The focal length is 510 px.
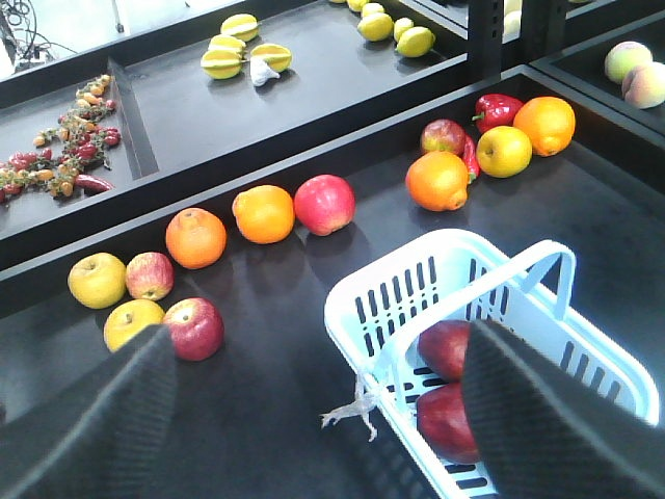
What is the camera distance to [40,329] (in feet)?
2.561

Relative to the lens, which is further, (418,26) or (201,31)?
(201,31)

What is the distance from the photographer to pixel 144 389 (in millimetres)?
102

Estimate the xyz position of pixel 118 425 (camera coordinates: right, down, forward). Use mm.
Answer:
(-35, 34, 90)

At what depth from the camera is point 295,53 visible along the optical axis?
1.305 m

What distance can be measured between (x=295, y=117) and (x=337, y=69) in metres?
0.206

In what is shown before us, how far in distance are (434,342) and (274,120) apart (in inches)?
26.32

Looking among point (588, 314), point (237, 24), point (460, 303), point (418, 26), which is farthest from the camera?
point (237, 24)

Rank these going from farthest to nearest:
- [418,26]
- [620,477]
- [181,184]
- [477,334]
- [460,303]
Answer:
[418,26] → [181,184] → [460,303] → [477,334] → [620,477]

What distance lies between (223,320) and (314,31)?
93.1cm

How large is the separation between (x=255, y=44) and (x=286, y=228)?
0.785 meters

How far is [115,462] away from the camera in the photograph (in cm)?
8.9

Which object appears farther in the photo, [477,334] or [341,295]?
[341,295]

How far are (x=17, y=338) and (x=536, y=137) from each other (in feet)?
2.804

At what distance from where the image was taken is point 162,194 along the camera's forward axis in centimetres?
91.0

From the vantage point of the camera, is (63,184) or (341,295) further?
(63,184)

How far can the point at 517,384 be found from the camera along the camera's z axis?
9.5 cm

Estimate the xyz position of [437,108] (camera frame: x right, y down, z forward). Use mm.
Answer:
(206, -208, 908)

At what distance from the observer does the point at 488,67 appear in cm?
93.5

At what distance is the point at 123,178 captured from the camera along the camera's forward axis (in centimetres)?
103.5

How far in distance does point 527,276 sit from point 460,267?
10.0cm

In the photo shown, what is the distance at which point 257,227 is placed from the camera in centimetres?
77.4

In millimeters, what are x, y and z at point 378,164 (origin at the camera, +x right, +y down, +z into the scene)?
(104, -112, 928)
